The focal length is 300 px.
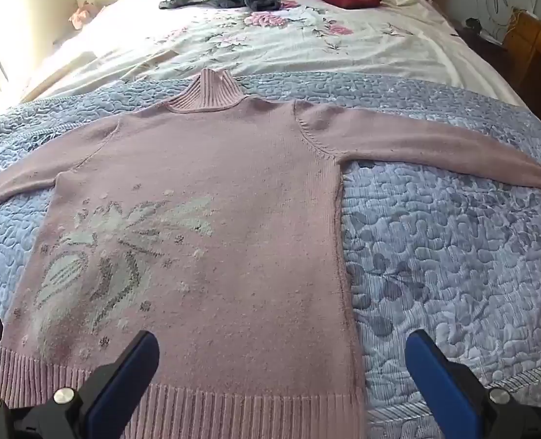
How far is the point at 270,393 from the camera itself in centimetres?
24.0

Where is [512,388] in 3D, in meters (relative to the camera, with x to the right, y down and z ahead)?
(0.265, 0.176, 0.205)

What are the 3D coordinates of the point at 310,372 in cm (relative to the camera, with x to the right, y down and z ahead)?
(3.7, 14.1, 25.0)

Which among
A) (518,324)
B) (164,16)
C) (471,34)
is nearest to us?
(518,324)

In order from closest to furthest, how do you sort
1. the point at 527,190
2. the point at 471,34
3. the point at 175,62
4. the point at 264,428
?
the point at 264,428, the point at 527,190, the point at 175,62, the point at 471,34

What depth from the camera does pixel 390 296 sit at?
290mm

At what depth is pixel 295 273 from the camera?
31.0 cm

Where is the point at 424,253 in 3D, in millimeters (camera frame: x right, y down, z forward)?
(180, 37, 317)

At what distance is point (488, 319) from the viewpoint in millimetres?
261

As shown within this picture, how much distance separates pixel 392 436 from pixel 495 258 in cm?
25.7

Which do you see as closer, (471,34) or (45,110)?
(45,110)

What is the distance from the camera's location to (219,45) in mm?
755

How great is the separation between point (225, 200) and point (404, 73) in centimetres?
55.4

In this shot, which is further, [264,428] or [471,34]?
[471,34]

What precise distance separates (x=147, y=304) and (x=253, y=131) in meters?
0.321

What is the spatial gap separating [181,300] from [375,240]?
225 millimetres

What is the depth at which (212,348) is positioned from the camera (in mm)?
265

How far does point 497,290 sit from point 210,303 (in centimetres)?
34.0

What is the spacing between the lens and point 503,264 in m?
0.301

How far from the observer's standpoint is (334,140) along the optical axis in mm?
454

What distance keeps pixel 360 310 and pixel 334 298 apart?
32 millimetres

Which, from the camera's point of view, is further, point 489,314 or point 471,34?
point 471,34

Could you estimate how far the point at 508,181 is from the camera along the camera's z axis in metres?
0.389
